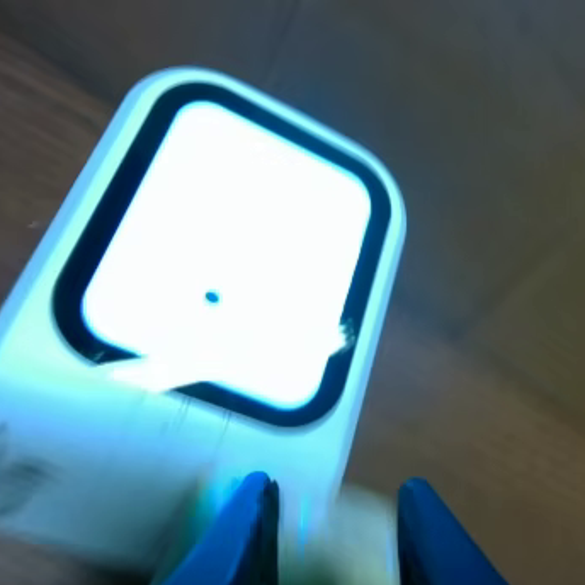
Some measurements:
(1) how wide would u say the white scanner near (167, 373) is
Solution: 3.4 inches
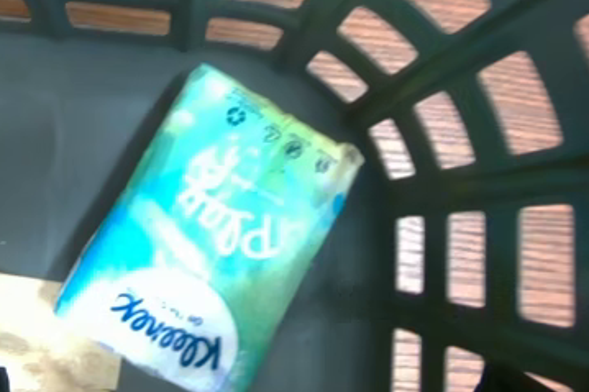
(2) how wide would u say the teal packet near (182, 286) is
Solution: 2.0 inches
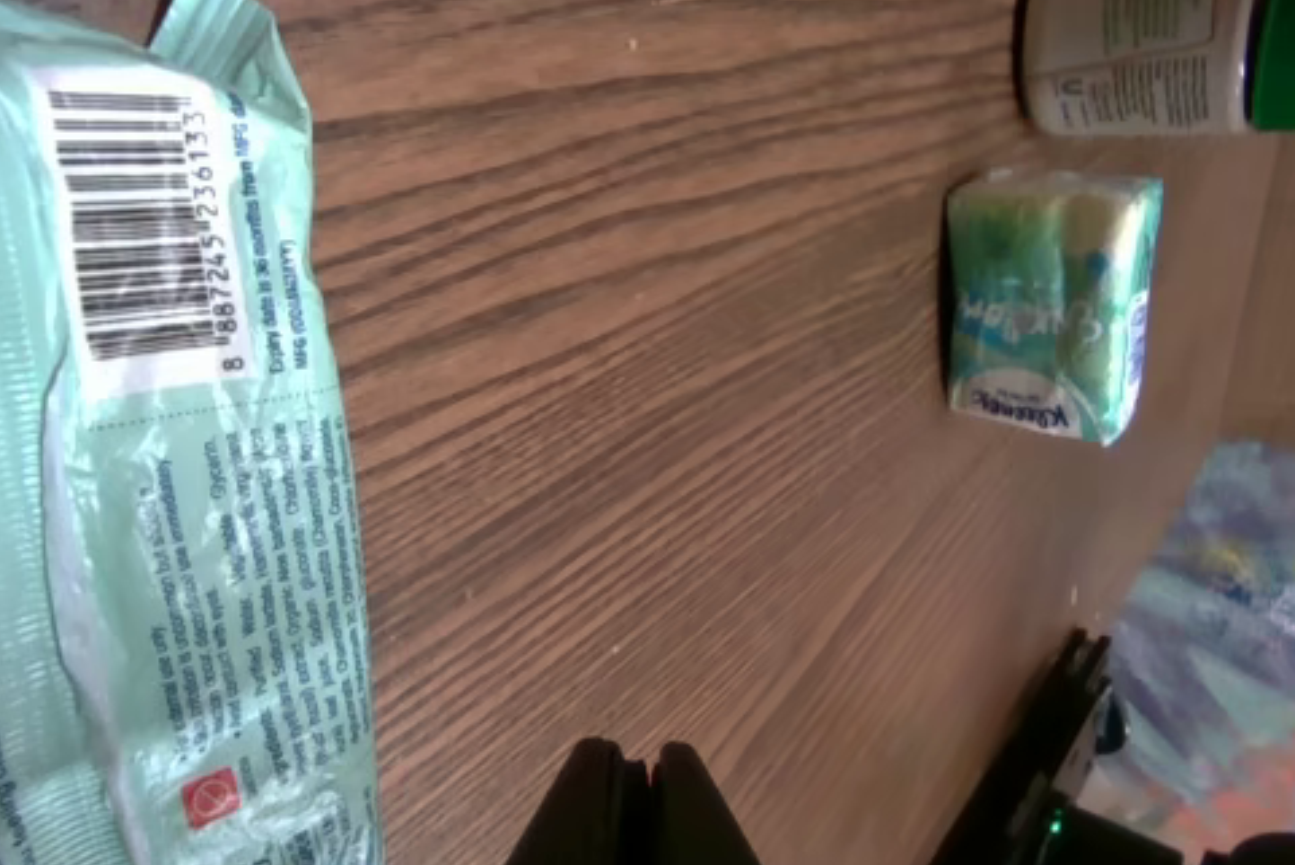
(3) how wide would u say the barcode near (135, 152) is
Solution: 0.6 inches
